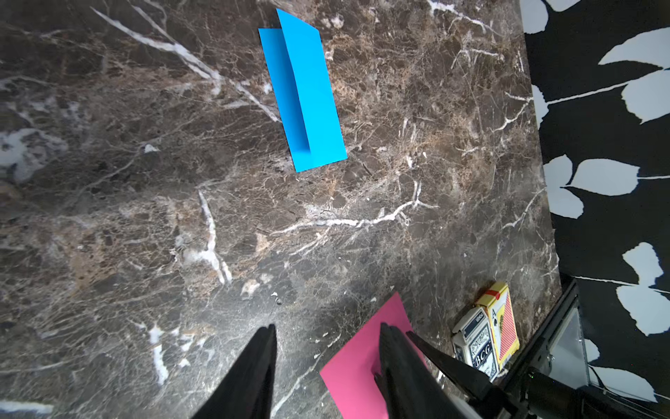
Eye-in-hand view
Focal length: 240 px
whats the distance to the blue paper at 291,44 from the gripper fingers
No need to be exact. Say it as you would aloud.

Twenty-one centimetres.

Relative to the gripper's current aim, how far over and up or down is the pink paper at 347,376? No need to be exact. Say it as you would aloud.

Right by two centimetres / down by sixteen centimetres.

